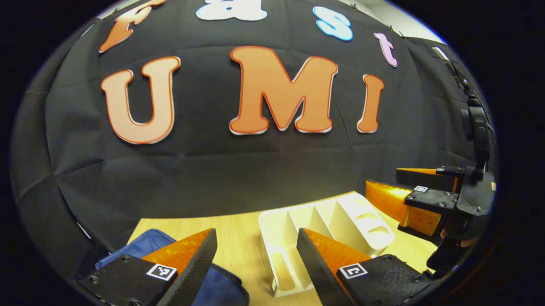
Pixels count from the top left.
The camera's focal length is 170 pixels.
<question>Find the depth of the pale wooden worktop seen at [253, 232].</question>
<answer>53.4 centimetres</answer>
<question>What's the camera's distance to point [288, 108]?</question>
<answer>49.5 centimetres</answer>
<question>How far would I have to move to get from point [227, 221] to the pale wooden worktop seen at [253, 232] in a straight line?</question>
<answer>12.9 centimetres</answer>
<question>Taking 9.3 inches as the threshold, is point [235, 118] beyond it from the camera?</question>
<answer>Yes</answer>
